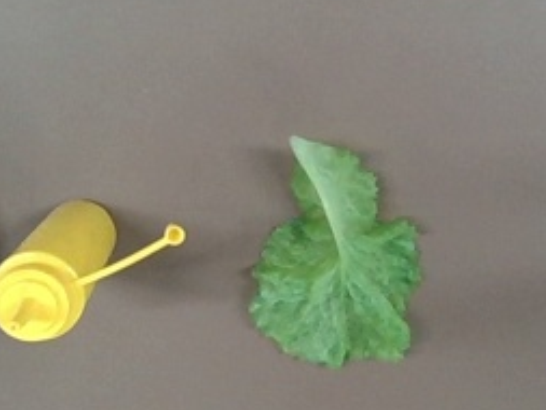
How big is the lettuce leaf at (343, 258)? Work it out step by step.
Actual size ≈ 14.1 cm
Edges: (317, 364), (366, 167)
Apparent size = √((366 - 317)² + (364 - 167)²) = 203 px
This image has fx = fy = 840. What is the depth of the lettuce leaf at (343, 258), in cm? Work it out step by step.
Distance = focal length · actual size / apparent size = 840 · 14.1 / 203 = 58.3 cm
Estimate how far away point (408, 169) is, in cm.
55.9
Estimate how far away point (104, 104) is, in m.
0.537
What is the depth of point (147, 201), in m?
0.554
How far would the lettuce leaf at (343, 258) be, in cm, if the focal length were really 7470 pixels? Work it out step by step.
Distance = focal length · actual size / apparent size = 7470 · 14.1 / 203 = 518.9 cm
